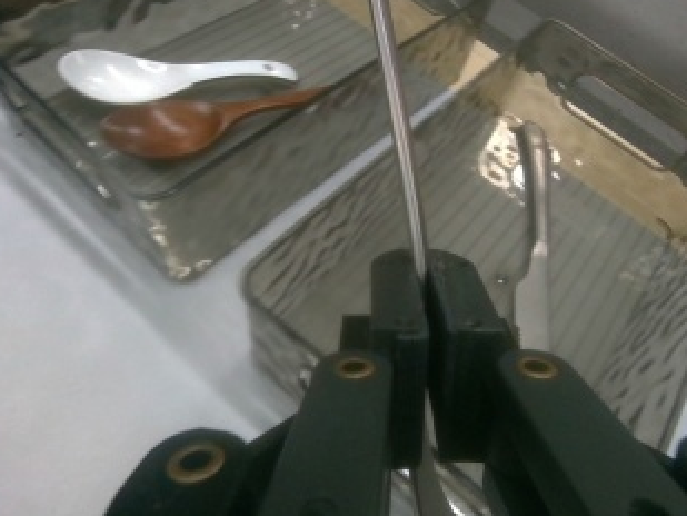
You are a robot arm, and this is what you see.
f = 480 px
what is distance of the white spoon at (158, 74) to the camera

11.6 in.

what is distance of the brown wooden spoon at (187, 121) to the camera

10.7 in.

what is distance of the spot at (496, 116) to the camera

13.4 in.

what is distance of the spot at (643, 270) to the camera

11.7 in.

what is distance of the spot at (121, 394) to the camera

8.7 in.

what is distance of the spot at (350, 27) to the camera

14.4 in.

